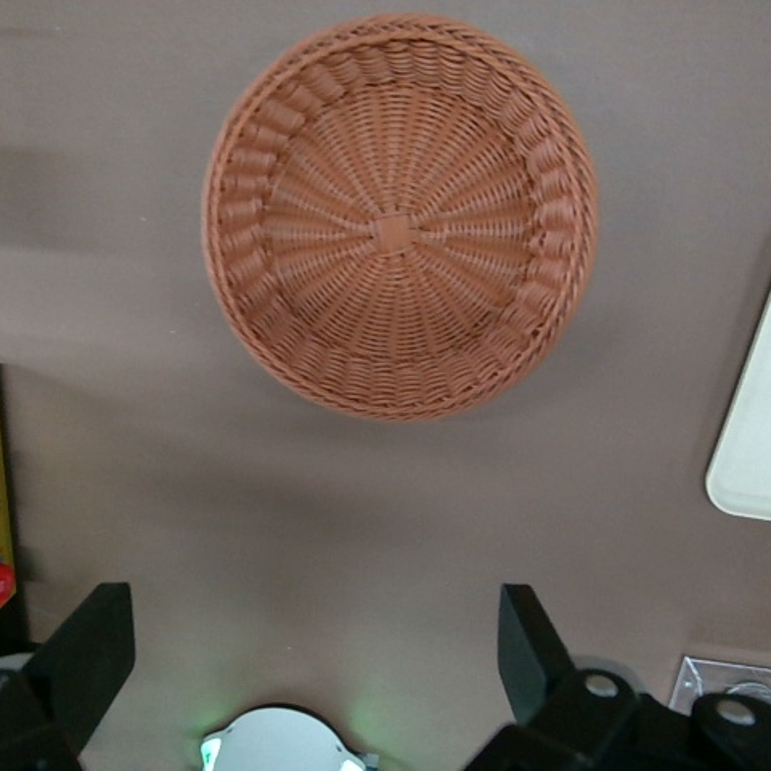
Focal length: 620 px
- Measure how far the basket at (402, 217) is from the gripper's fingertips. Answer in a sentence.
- The straight-line distance between the gripper tips and the basket at (402, 217) is 38.4 cm.
